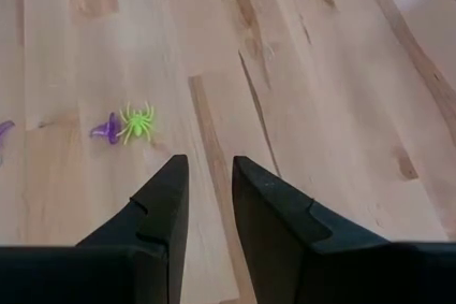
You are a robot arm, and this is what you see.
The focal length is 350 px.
If the image were flipped top to bottom before planning, on which side, right or left, would the spider at (x=137, y=119) appear?
Options: right | left
left

Which direction of camera yaw, left or right, would bring the spider at (x=137, y=119) closer to the middle of the image?
Options: right | left
left

